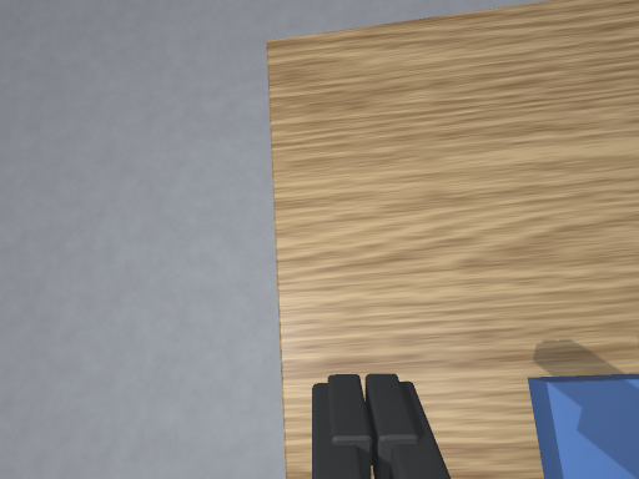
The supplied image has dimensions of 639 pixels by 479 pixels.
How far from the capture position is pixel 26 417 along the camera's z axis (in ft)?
3.948

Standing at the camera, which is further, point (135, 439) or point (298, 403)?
point (135, 439)

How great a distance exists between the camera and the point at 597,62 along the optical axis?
1.235 ft

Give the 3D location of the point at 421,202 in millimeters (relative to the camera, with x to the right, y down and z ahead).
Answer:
(93, -34, 362)

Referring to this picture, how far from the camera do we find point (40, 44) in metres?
1.553

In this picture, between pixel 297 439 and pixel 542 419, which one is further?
pixel 297 439

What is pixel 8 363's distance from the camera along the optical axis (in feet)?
4.104

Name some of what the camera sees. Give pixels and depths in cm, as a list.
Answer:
- box [587, 425]: 27.4 cm

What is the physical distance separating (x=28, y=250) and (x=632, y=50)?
1621mm

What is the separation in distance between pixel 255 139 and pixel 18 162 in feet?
2.877

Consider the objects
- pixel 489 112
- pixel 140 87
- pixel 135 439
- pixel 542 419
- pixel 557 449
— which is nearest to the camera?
pixel 557 449

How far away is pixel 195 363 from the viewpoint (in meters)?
1.187

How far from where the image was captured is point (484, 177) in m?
0.361

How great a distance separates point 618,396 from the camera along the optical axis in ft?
0.906

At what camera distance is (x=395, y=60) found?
15.79 inches

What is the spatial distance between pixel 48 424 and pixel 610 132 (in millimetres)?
1513

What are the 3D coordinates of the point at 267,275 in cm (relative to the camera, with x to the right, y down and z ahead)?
(-16.1, 11.0, 122.9)

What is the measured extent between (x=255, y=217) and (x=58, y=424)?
857mm
